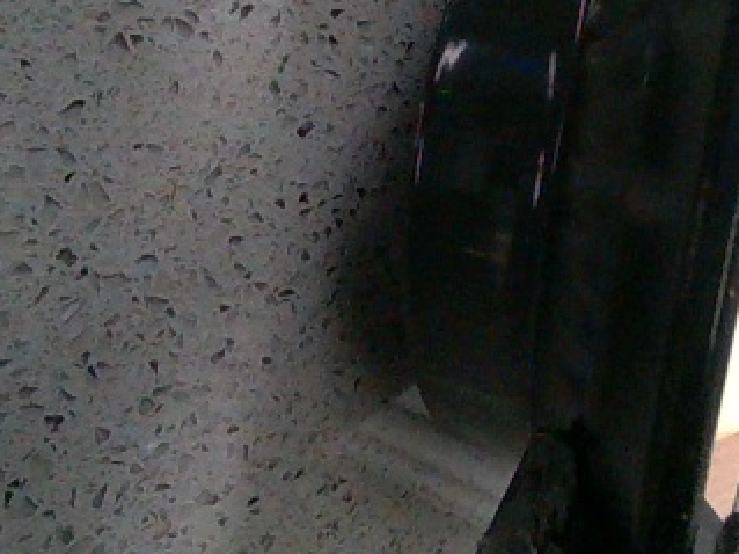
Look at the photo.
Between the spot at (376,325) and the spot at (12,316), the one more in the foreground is the spot at (12,316).
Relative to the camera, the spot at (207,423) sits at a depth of 6 inches.
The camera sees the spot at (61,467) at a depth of 5 inches.
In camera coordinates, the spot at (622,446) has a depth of 3 inches.
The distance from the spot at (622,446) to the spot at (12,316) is 3 inches.
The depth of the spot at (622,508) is 3 inches.
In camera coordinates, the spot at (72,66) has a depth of 4 inches.
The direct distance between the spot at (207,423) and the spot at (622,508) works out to 3 inches.
